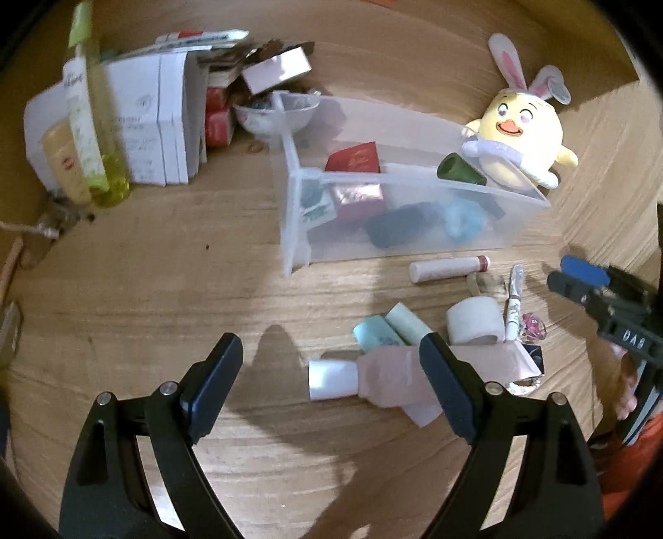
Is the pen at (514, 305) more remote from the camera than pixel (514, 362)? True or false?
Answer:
true
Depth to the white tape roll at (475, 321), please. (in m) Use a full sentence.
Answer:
The white tape roll at (475, 321) lies at roughly 0.132 metres from the camera.
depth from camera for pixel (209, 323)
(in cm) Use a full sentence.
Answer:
Pixel (209, 323) is at a depth of 14.0 centimetres.
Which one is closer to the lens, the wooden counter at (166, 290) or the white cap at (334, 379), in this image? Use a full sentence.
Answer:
Of the wooden counter at (166, 290) and the white cap at (334, 379), nearest the camera position is the white cap.
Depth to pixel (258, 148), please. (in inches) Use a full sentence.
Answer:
The camera sees pixel (258, 148) at a depth of 10.5 inches.
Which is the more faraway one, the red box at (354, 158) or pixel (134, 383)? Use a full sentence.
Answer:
Seen from the camera, of the red box at (354, 158) and pixel (134, 383) the further one is the red box at (354, 158).
